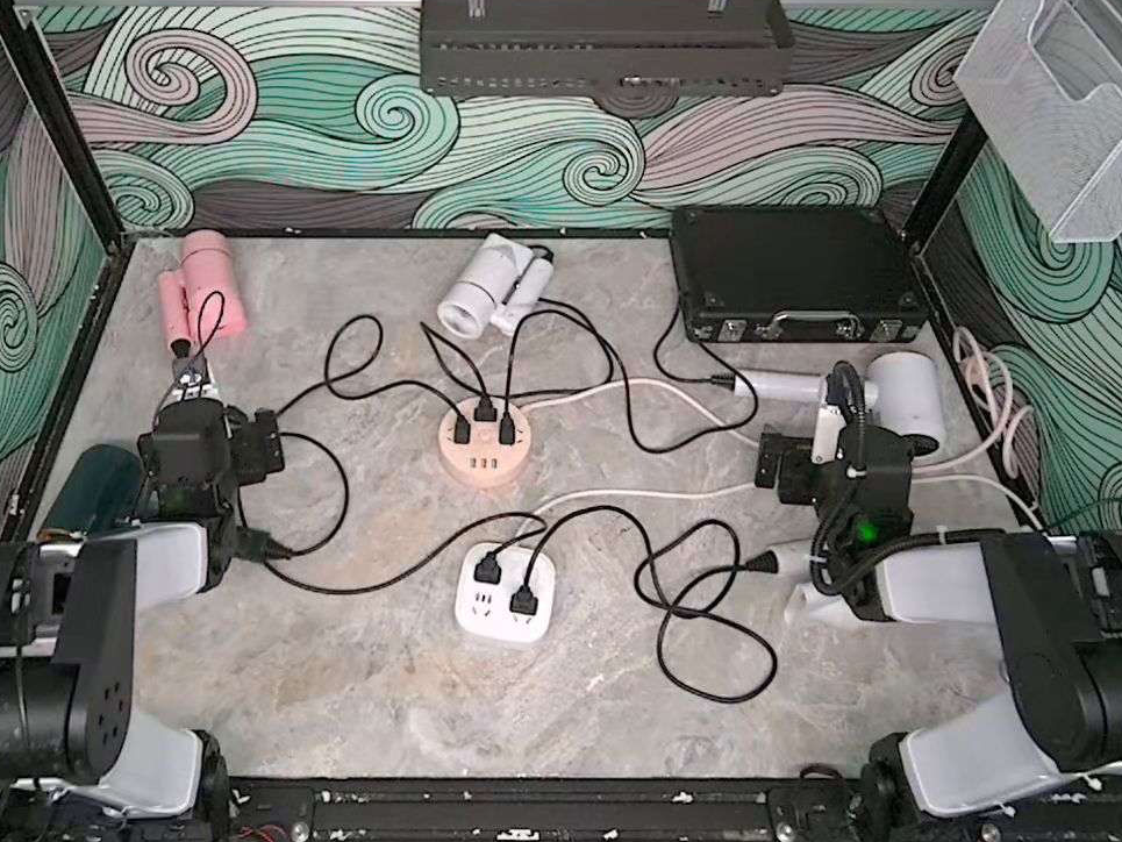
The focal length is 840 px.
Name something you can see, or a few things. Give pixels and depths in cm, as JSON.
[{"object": "black cable of folded dryer", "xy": [485, 409], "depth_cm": 99.0}, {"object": "black cable of front dryer", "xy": [770, 561], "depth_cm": 89.1}, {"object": "black base rail", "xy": [280, 834], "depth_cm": 74.1}]
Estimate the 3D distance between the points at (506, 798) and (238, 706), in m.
0.271
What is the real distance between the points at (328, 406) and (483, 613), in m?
0.329
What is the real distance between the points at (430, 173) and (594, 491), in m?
0.504
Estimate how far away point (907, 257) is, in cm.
126.3
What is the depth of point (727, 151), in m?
1.180
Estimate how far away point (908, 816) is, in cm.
64.6
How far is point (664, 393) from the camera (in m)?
1.055
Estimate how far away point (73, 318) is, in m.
1.180
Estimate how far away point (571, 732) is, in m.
0.810
